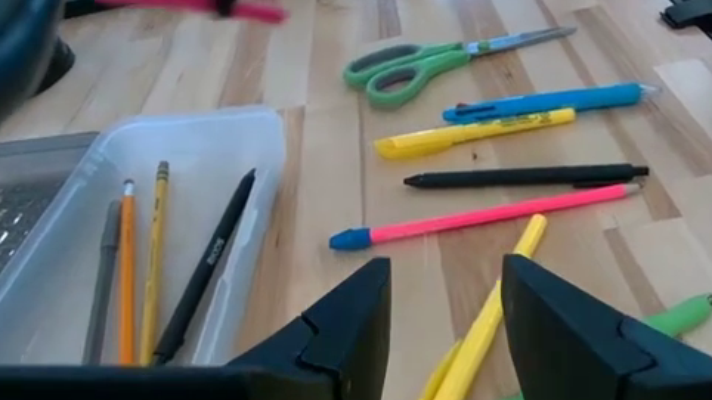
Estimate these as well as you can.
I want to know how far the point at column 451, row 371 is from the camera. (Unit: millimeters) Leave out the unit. 214
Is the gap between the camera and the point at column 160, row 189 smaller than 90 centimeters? Yep.
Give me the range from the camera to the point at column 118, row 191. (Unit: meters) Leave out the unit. 0.352
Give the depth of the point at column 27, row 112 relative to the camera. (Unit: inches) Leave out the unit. 19.5
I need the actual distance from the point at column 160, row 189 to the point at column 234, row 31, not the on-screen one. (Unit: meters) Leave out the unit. 0.243
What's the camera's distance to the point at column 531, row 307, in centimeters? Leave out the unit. 8.3
